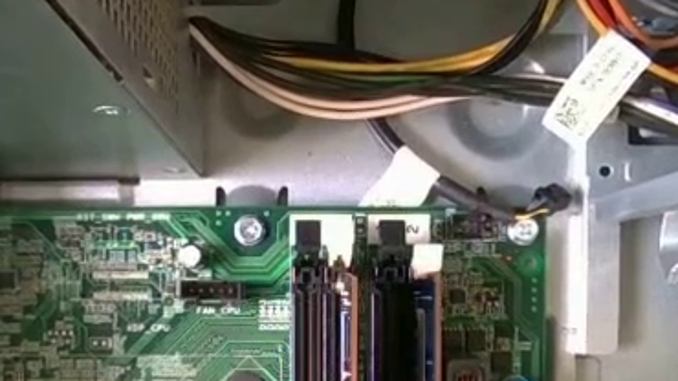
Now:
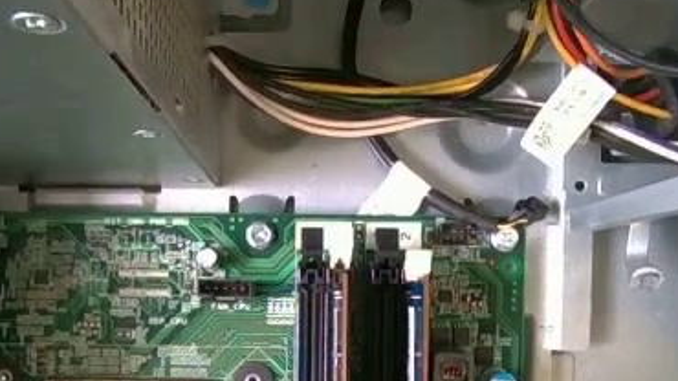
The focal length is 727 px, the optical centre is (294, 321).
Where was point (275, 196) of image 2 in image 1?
[267, 187]
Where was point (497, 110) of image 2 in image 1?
[513, 87]
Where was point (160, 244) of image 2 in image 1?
[138, 242]
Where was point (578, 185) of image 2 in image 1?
[603, 171]
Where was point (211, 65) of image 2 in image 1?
[192, 39]
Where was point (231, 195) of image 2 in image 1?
[218, 186]
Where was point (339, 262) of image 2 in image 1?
[339, 260]
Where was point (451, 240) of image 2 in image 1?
[463, 234]
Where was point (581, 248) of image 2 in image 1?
[607, 240]
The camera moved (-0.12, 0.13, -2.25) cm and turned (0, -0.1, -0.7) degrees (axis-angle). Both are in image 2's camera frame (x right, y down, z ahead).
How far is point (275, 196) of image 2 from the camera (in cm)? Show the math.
In image 1: (267, 187)
Lens distortion: small
Without the rotation = (267, 187) rotated by (0, 0.1, 0.7) degrees = (270, 187)
Parallax in y = 187 - 196 = -9 px, too small to triangulate
Depth ≈ 22.2 cm
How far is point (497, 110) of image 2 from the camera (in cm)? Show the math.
In image 1: (513, 87)
Lens distortion: small
Without the rotation = (513, 87) rotated by (0, 0.1, 0.7) degrees = (517, 90)
Parallax in x = 517 - 497 = 20 px
Pixels from centre = 517 - 294 = 223 px
Depth = (focal length · move right - pixels from centre · move ahead) / parallax = (727 · (-0.12) - 223 · (-2.25)) / 20 = (-87.24 - (-501.75)) / 20 = 414.51 / 20 = 20.7 cm
